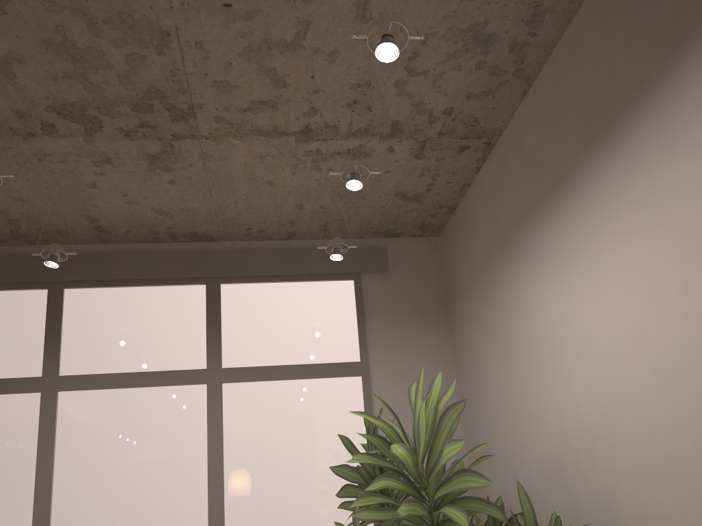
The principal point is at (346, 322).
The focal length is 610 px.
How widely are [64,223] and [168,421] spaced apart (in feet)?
4.62

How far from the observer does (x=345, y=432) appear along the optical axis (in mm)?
3946

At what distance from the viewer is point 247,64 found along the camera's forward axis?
2.54 metres

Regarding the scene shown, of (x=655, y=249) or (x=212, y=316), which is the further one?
(x=212, y=316)

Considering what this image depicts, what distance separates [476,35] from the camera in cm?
248

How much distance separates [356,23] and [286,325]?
84.9 inches

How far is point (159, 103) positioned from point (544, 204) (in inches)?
71.0

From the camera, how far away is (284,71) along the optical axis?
2602 millimetres

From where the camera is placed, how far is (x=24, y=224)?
3779 millimetres

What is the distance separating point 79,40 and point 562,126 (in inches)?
77.8

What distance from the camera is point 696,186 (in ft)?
5.82

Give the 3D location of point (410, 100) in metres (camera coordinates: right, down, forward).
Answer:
(0.30, -1.05, 2.86)

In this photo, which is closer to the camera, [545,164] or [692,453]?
[692,453]

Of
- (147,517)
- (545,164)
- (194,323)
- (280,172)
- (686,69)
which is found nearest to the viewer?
(686,69)

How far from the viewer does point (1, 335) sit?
12.7ft

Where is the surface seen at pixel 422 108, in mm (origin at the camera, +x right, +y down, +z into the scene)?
(368, -1031, 2925)

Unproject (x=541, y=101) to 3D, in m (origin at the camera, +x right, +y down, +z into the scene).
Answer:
(0.88, -1.00, 2.73)

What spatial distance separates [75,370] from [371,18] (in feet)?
9.21

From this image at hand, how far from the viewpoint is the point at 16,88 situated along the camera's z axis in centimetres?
258

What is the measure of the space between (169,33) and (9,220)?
200 cm

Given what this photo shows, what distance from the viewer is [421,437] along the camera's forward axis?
89.8 inches

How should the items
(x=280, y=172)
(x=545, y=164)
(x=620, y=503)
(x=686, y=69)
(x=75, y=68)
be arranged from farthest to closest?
(x=280, y=172) → (x=545, y=164) → (x=75, y=68) → (x=620, y=503) → (x=686, y=69)
